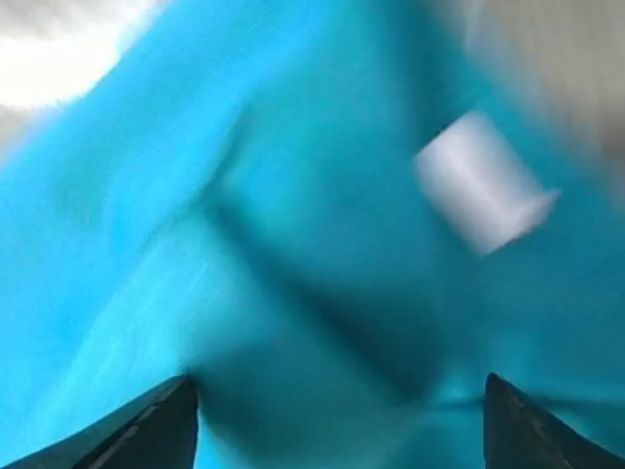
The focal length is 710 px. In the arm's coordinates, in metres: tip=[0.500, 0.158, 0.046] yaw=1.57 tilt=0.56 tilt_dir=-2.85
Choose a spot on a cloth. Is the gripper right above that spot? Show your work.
Cloth: at (22, 332)
Where the gripper would land: (363, 338)
Offset right in the image ≈ -0.082 m
Offset up in the image ≈ 0.004 m
Image right, in the arm's axes = (cos(yaw), sin(yaw)) = (cos(1.57), sin(1.57)) = (0.001, 1.000)
Image up, in the arm's axes = (-sin(yaw), cos(yaw)) = (-1.000, 0.001)
Move = offset right × image right + offset up × image up = -0.082 × (0.001, 1.000) + 0.004 × (-1.000, 0.001) = (-0.004, -0.082) m
Goal = tip + move = (0.500, 0.158) + (-0.004, -0.082) = (0.496, 0.076) m
Length of the move = √((-0.004)² + (-0.082)²) = 0.082 m
Lined up (within 0.02 m)? 0.082 ≥ 0.02, so no
